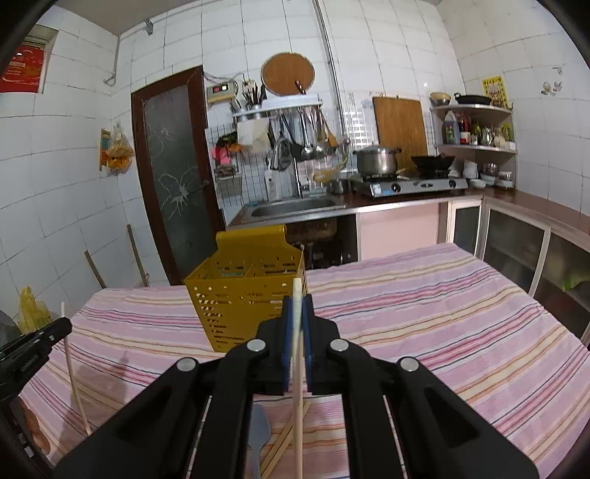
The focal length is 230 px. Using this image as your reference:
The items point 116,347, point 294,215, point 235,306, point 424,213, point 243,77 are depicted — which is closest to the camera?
point 235,306

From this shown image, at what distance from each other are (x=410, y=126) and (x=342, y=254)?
1134mm

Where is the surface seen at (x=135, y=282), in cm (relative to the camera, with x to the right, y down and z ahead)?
(-134.8, 33.9, 154.6)

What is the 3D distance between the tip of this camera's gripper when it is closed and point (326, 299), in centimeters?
28.0

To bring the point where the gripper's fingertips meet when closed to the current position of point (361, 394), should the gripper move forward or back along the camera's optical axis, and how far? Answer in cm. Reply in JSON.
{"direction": "back", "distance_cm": 8.0}

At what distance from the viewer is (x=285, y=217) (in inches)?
40.78

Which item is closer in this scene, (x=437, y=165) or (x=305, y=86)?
(x=437, y=165)

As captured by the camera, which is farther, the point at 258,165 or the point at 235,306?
the point at 258,165

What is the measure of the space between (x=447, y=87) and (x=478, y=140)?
0.610 m

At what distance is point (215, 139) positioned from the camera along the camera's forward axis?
140.2 cm

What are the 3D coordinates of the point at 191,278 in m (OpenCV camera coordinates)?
(-0.140, 0.049, 0.282)

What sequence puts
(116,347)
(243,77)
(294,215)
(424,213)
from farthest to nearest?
1. (243,77)
2. (424,213)
3. (294,215)
4. (116,347)

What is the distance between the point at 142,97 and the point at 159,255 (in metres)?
1.351

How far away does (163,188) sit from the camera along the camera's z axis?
1509mm

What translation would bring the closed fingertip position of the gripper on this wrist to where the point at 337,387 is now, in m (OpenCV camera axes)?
(0.012, 0.010, -0.068)

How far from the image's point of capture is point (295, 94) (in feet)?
4.353

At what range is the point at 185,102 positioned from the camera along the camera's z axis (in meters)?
1.297

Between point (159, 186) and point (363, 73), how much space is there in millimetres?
1778

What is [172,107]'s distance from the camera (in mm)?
1298

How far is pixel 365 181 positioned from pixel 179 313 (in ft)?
3.683

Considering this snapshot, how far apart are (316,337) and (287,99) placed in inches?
62.62

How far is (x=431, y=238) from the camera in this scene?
1207mm

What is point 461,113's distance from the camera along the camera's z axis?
123.8 centimetres

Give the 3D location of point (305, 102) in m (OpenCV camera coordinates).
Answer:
(0.065, -0.934, 1.311)

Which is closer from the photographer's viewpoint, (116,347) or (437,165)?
(116,347)

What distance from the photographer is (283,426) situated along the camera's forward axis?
18.4cm

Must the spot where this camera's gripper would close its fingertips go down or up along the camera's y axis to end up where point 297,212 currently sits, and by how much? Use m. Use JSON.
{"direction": "up", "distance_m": 0.182}
